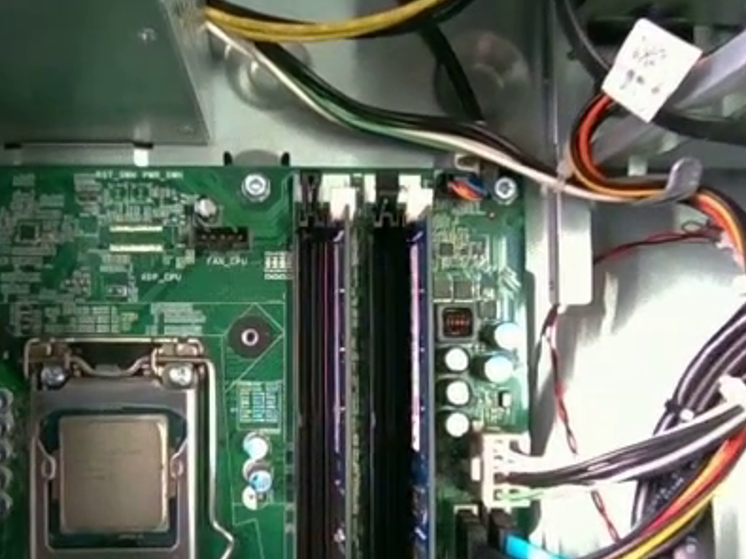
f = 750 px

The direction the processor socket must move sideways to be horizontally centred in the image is right.
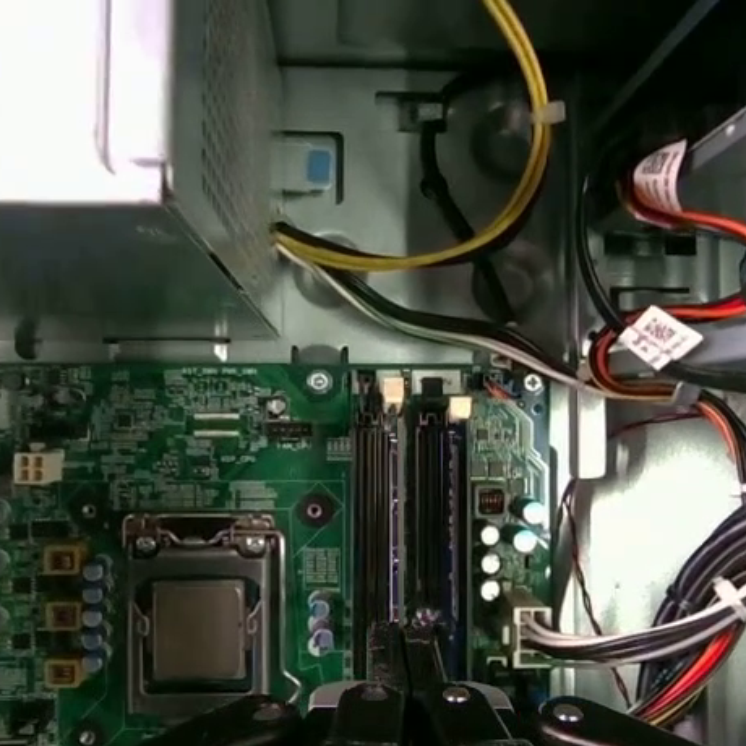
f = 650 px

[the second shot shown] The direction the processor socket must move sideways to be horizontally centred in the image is right.
